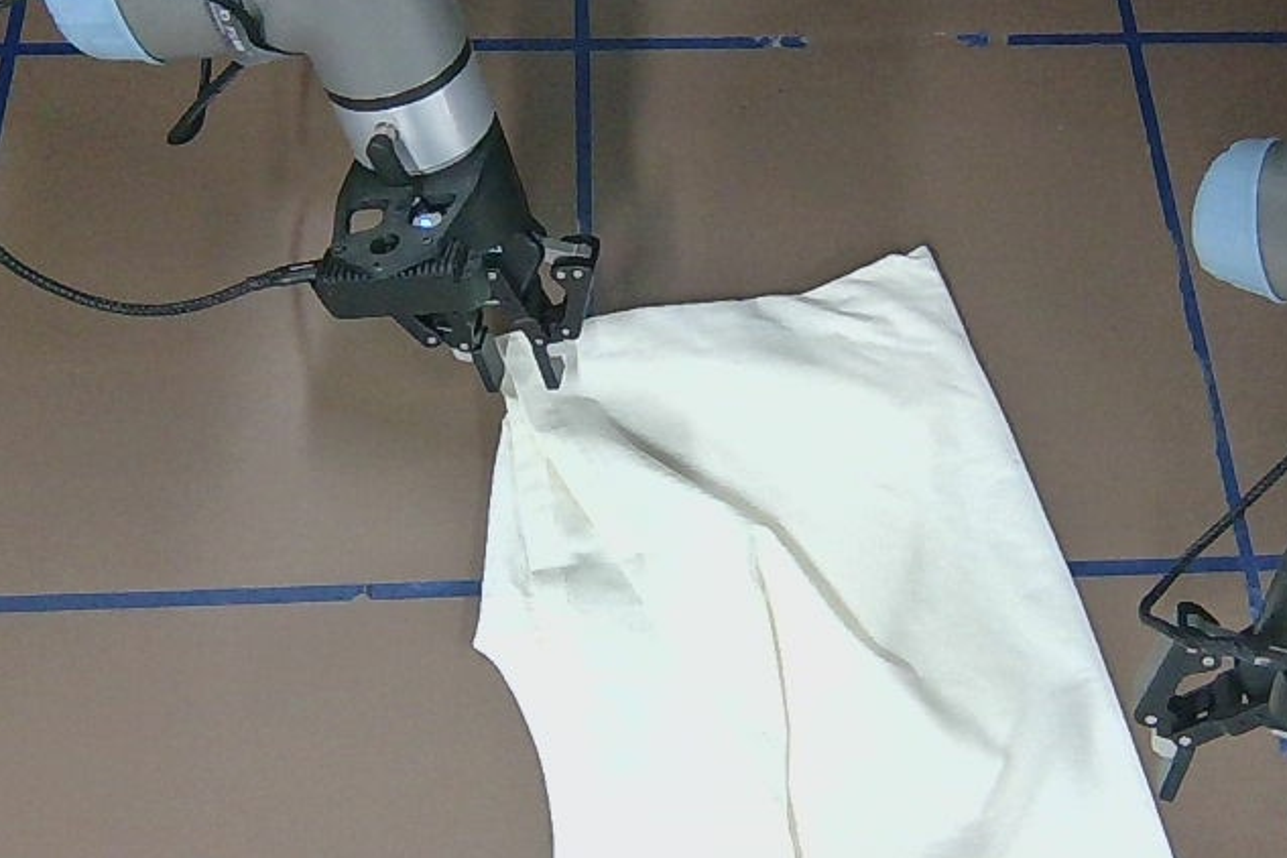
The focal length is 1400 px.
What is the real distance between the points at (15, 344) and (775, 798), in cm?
54.5
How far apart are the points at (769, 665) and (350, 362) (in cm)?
32.4
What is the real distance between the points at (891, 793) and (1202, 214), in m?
0.354
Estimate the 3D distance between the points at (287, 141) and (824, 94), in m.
0.373
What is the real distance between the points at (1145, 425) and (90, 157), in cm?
71.4
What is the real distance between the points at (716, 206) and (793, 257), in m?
0.065
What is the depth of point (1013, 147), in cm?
97.5
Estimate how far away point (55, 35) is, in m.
0.978
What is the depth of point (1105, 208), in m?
0.963
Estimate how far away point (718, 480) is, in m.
0.849
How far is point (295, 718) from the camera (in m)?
0.792
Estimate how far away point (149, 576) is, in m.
0.820
